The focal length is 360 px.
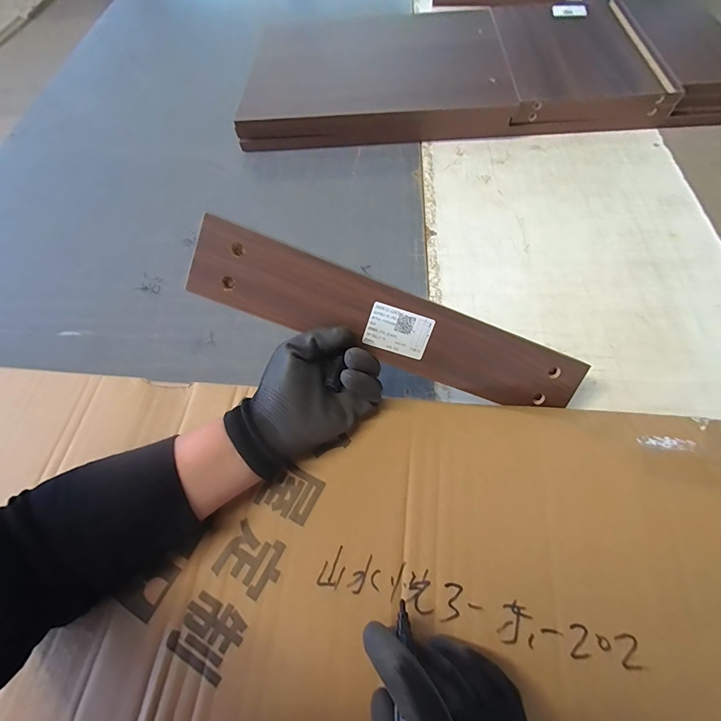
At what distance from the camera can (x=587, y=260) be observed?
0.487 metres

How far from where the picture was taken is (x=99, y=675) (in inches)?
10.42

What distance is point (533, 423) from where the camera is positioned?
327 millimetres

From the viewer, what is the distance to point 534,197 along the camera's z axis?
557 mm

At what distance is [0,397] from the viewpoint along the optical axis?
379 millimetres

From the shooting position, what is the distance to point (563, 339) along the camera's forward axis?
0.436 m

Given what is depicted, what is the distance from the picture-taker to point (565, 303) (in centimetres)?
45.8

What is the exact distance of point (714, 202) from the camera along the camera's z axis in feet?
5.336

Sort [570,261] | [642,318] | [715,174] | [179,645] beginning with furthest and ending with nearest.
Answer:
1. [715,174]
2. [570,261]
3. [642,318]
4. [179,645]

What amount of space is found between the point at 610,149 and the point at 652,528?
1.986 feet

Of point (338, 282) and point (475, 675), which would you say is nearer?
point (475, 675)

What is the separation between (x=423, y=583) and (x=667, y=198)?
2.083ft

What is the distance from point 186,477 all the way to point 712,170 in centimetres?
246.6

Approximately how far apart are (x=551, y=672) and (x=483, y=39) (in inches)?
37.45

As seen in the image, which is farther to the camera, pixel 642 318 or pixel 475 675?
pixel 642 318

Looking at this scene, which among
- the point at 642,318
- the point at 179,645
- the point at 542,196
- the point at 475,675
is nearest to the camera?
the point at 475,675

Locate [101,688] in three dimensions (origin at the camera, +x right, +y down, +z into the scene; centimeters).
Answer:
(-18.7, 23.6, 26.1)

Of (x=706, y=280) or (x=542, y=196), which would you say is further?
(x=542, y=196)

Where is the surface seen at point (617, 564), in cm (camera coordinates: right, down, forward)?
(19.2, 15.2, 27.1)

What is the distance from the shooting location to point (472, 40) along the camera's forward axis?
70.4cm

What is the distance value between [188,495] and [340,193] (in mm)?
490

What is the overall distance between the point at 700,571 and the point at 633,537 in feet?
0.143

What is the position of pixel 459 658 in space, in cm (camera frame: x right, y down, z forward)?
(6.4, 19.3, 23.5)
